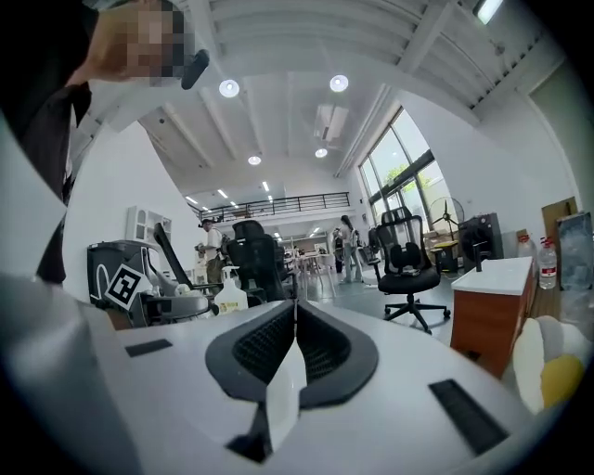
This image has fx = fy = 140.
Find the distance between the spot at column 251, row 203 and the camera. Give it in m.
6.54 metres
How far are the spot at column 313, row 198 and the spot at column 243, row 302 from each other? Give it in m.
6.48 metres
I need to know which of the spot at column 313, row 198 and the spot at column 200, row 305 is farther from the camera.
The spot at column 313, row 198
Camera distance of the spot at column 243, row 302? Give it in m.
0.40 metres
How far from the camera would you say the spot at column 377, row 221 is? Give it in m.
5.07 metres
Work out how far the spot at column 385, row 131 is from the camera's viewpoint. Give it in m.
3.54 metres
